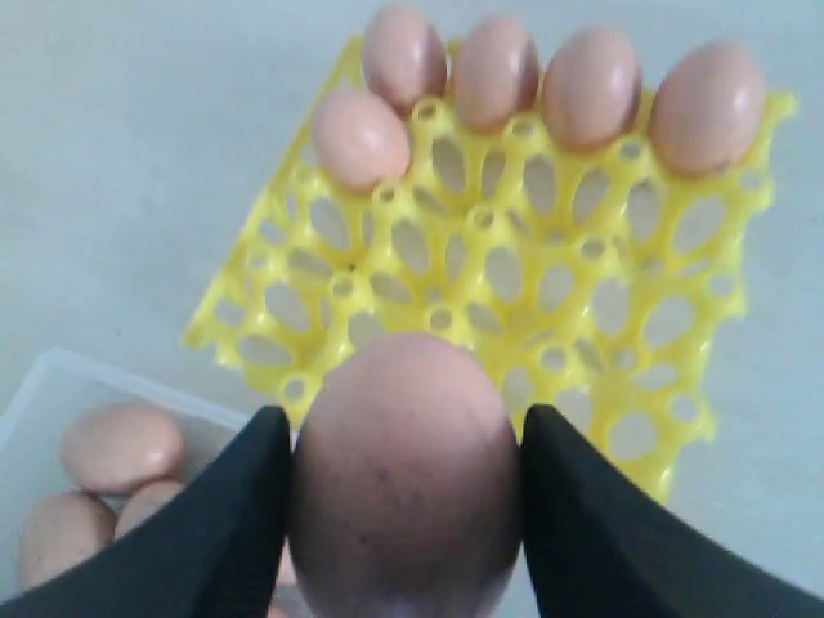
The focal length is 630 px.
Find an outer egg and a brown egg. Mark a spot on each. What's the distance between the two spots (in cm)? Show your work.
Outer egg: pixel (404, 52), depth ≈ 31.5 cm
Brown egg: pixel (496, 76), depth ≈ 29.5 cm
Gap in the image plane ≈ 4.6 cm
Depth gap = 31.5 - 29.5 = 2.0 cm
Distance = √(gap in the image plane² + depth gap²) = √(4.6² + 2.0²) = 5.0 cm
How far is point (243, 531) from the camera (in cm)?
8.7
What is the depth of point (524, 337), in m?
0.28
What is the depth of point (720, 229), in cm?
27.9
